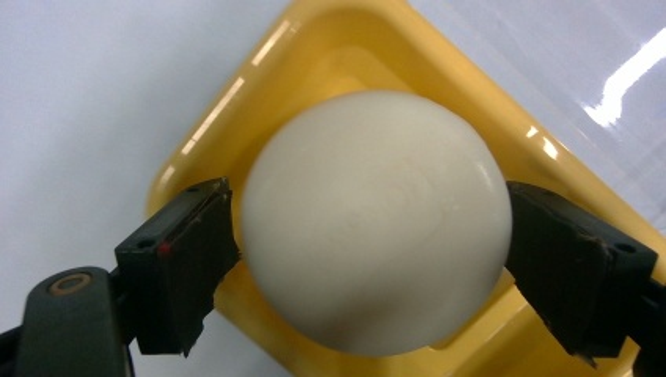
Where in the image can you see the yellow tray?
x=346, y=47
Give the depth of pixel x=248, y=308 relative to the camera. Answer in a sentence.
The depth is 9.6 centimeters.
What depth would a depth sensor at the camera report for the white ball seen at x=373, y=220? Tell me briefly.
Around 7.0 centimeters.
How far off is pixel x=184, y=206 from whoever took this picture? Answer in a sentence.
I'd say 7.5 centimeters.
